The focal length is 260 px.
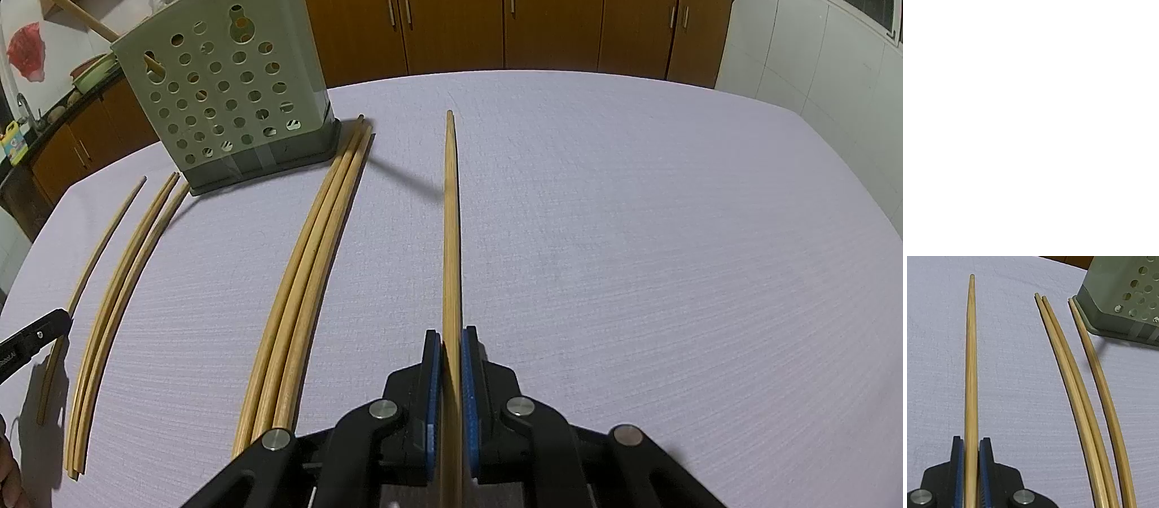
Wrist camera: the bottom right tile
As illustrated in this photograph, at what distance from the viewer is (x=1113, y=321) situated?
0.776 feet

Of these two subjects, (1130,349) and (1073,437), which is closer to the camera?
(1073,437)

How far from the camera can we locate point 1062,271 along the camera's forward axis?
0.311 m

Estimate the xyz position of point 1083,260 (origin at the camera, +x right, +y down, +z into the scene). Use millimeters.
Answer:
(318, -681, 1383)

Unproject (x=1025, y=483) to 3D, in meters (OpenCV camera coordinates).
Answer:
(-0.002, 0.052, 0.129)

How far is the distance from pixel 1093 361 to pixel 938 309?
0.420 ft

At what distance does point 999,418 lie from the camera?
147 millimetres

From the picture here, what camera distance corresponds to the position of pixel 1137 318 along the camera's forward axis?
0.783ft

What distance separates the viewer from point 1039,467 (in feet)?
0.450

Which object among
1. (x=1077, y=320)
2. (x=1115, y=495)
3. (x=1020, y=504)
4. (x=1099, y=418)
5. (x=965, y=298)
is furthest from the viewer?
(x=1077, y=320)

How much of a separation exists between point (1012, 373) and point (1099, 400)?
2.62 inches

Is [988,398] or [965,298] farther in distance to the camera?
[965,298]

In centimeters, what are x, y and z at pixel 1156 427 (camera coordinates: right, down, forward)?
(10.0, 3.5, 19.2)

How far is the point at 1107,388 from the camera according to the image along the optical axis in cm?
19.1

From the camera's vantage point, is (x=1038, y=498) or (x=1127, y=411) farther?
(x=1127, y=411)

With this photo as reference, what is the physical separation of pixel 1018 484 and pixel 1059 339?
14.6 centimetres

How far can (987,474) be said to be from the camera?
88 mm

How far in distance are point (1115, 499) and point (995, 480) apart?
0.087 m

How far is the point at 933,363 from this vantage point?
155mm

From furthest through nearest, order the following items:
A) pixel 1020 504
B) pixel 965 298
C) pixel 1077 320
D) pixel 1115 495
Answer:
pixel 1077 320 > pixel 965 298 > pixel 1115 495 > pixel 1020 504

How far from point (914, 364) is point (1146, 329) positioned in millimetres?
224

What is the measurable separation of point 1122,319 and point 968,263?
0.540 ft

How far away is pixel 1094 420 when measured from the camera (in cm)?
16.8
